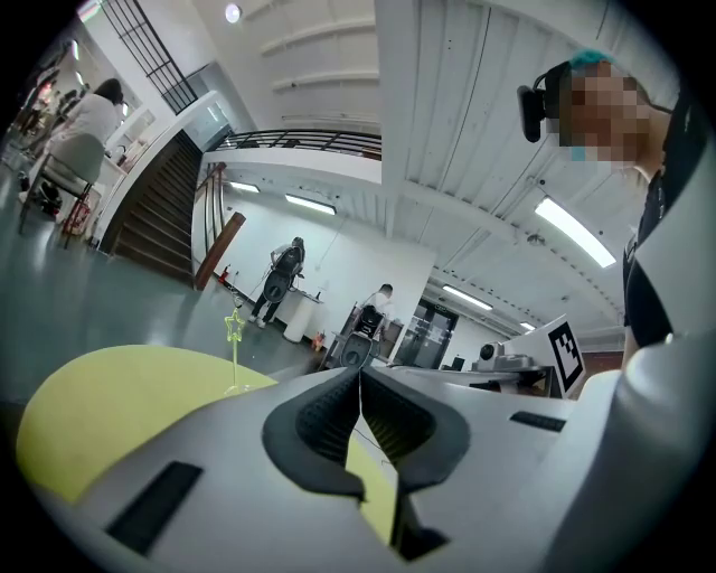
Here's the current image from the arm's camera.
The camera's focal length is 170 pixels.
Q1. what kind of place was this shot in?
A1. It's a large indoor workshop or lab space with white walls, a staircase and an upper railing.

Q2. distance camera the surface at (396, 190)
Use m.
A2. It's 1.84 meters away.

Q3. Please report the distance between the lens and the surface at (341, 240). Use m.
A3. It's about 3.14 meters away.

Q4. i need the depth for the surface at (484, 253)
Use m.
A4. Its depth is about 2.26 meters.

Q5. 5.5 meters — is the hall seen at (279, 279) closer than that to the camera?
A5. Yes.

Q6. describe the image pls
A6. A fisheye view past a gripper's dark jaws shows a person with a head-mounted device at the right, other people further back, and a staircase at the left.

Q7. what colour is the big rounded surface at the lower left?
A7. It's yellow.

